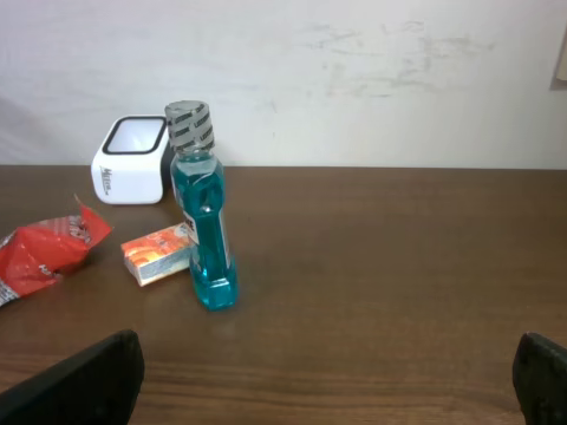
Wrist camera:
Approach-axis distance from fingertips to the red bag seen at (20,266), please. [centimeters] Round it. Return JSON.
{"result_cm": 22}
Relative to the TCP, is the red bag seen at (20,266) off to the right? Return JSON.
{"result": false}
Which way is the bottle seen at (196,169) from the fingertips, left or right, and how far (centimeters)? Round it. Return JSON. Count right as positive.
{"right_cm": -10}
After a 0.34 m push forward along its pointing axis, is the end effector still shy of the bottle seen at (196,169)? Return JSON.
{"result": false}
